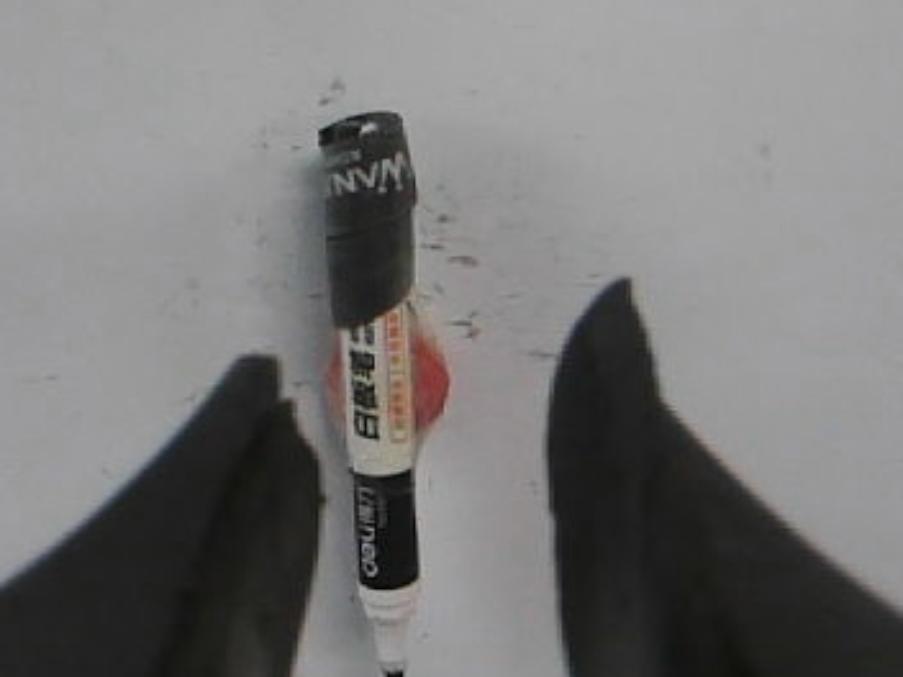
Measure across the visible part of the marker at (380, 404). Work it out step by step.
Actual size ≈ 1.7 cm
Edge pixels: (340, 408), (414, 402)
Size in the image = √((414 - 340)² + (408 - 402)²) = 74 px
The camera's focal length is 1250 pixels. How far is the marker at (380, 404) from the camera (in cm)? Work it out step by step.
Depth = focal length · actual size / size in the image = 1250 · 1.7 / 74 = 28.7 cm
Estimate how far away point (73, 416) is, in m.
0.31
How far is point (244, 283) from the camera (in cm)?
30.1
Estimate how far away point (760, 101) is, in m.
0.29
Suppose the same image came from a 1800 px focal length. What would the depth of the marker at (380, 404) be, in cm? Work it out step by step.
Depth = focal length · actual size / size in the image = 1800 · 1.7 / 74 = 41.4 cm
